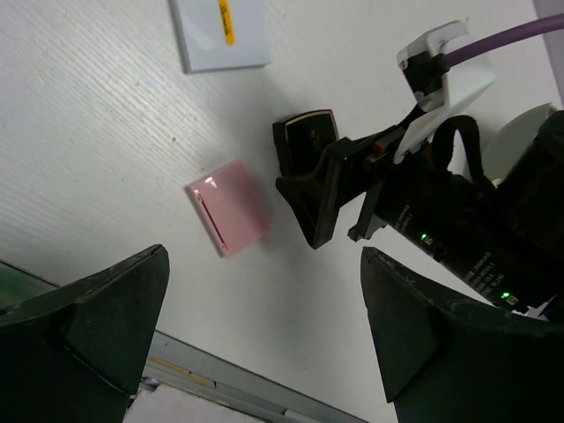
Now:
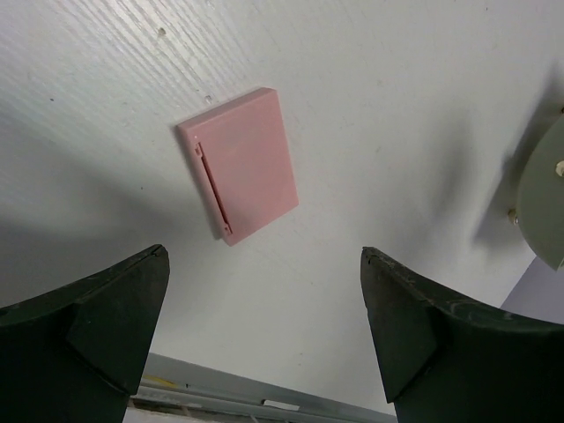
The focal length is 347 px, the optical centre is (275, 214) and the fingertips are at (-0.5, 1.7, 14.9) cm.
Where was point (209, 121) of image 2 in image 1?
[204, 180]
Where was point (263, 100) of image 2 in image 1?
[234, 165]
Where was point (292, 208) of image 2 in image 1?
[266, 230]
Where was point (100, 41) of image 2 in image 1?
[144, 148]
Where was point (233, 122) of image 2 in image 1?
[217, 180]
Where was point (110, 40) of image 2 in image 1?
[149, 147]
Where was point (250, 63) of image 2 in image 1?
[224, 147]
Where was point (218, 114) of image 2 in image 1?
[209, 176]
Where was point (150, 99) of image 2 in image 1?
[170, 174]
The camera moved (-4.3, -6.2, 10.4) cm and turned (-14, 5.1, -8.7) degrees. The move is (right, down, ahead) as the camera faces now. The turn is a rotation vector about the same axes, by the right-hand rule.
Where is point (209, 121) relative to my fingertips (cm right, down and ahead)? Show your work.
Same point in image 1: (204, 180)
Lens distortion: small
Without the rotation = (204, 180) rotated by (14, -5.1, 8.7) degrees = (179, 75)
Shift in y = 75 - 121 = -46 px
Pixels from centre = 75 - 214 = -139 px
Depth = (focal length × move down - pixels from centre × move ahead) / shift = (347 × (-6.2) - (-139) × 10.4) / (-46) = (-2151.4 - (-1445.6)) / (-46) = -705.8 / (-46) = 15.3 cm
Right of the camera = (x - centre x) × depth / focal length = (209 - 275) × 15.3 / 347 = -2.9 cm
Down from the camera = (y - centre y) × depth / focal length = (121 - 214) × 15.3 / 347 = -4.1 cm
Offset = (right, down, depth) - fingertips = (-2.9, -4.1, 15.3) - (-0.5, 1.7, 14.9) = (-2.4, -5.8, 0.4) cm
Between the fingers? no
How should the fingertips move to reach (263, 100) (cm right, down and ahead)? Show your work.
Same point in image 1: (234, 165)
Lens distortion: small
Without the rotation = (234, 165) rotated by (14, -5.1, 8.7) degrees = (214, 64)
Shift in x = 214 - 263 = -49 px
Pixels from centre = 214 - 275 = -61 px
Depth = (focal length × move right - pixels from centre × move ahead) / shift = (347 × (-4.3) - (-61) × 10.4) / (-49) = (-1492.1 - (-634.4)) / (-49) = -857.7 / (-49) = 17.5 cm
Right of the camera = (x - centre x) × depth / focal length = (263 - 275) × 17.5 / 347 = -0.6 cm
Down from the camera = (y - centre y) × depth / focal length = (100 - 214) × 17.5 / 347 = -5.7 cm
Offset = (right, down, depth) - fingertips = (-0.6, -5.7, 17.5) - (-0.5, 1.7, 14.9) = (-0.1, -7.4, 2.6) cm
Between the fingers? no
